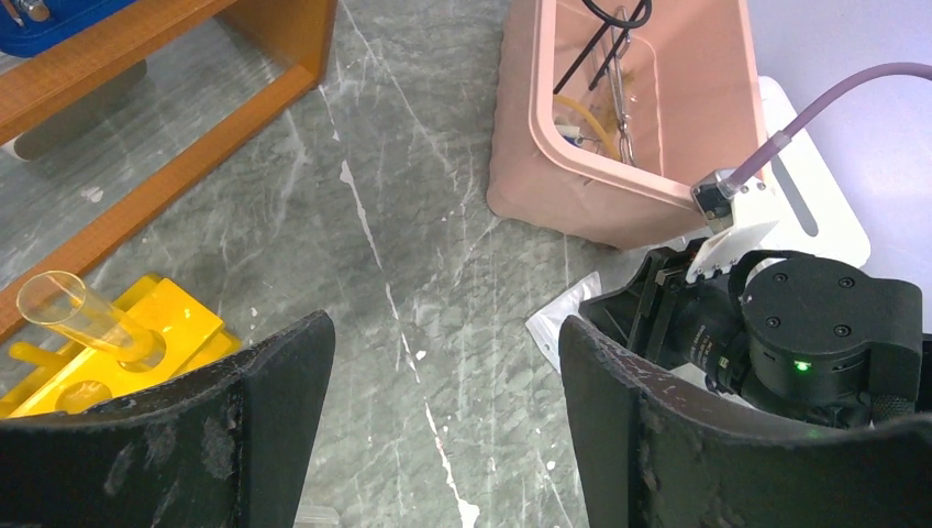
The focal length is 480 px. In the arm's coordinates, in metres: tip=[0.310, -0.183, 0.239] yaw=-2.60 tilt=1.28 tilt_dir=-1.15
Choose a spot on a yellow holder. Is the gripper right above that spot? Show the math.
Yellow holder: pixel (79, 376)
Spot straight below the gripper: (344, 395)
Gap right in the picture ≈ -0.136 m
Gap up in the picture ≈ -0.007 m (as if seen from straight overhead; perspective puts the point's pixel above the landing spot)
Picture right, in the arm's axes = (cos(yaw), sin(yaw)) = (cos(-2.60), sin(-2.60)) = (-0.857, -0.516)
Picture up, in the arm's axes = (-sin(yaw), cos(yaw)) = (0.516, -0.857)
Move = gap right × picture right + gap up × picture up = -0.136 × (-0.857, -0.516) + (-0.007) × (0.516, -0.857) = (0.113, 0.076) m
Target = tip + move = (0.310, -0.183) + (0.113, 0.076) = (0.423, -0.107) m
Length of the move = √(0.113² + 0.076²) = 0.136 m
Lined up (within 0.02 m)? 0.136 ≥ 0.02, so no
